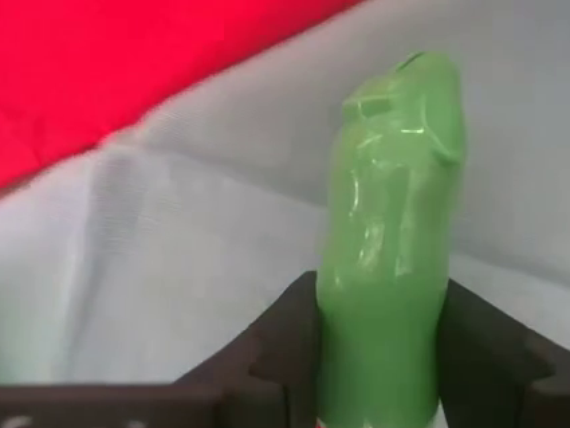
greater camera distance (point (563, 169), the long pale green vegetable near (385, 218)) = Point (563, 169).
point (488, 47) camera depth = 116 millimeters.
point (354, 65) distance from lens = 123 millimeters.
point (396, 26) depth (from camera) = 120 millimeters.
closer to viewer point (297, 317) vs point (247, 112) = Point (297, 317).
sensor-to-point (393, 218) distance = 79 millimeters.
